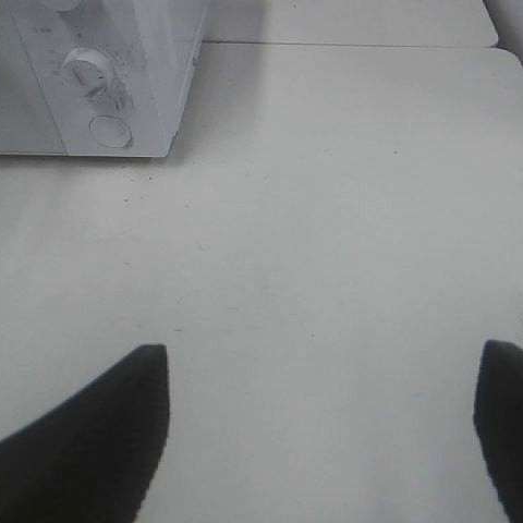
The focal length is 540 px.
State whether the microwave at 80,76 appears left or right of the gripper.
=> Looks like left.
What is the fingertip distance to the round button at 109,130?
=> 43.4 centimeters from the fingertips.
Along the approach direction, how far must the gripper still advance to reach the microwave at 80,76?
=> Still 35.1 centimeters.
